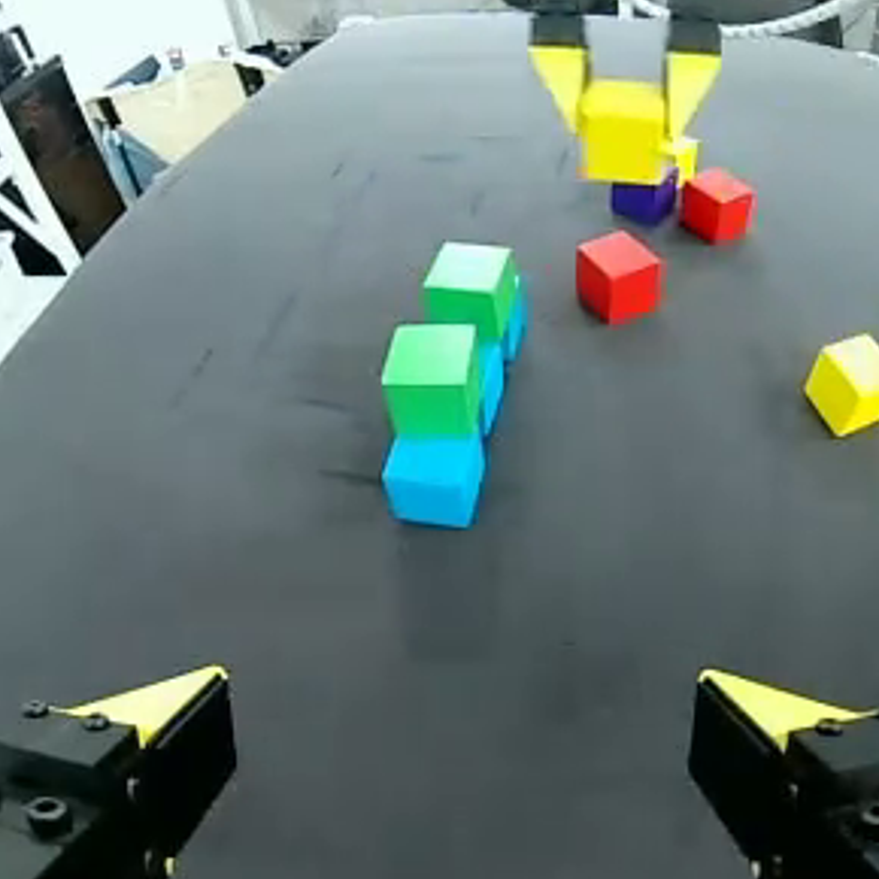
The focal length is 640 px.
Prompt: To grasp the green cube near column 434, row 374, what opening width is needed? Roughly is fine.
Response: 0.03 m

Prompt: Estimate the distance from the camera to the blue cube near column 434, row 477. Roughly is fine.
Response: 0.23 m

Prompt: Please tell me the depth of the purple cube near column 644, row 204 as seen from the camera. Roughly is fine.
Response: 0.35 m

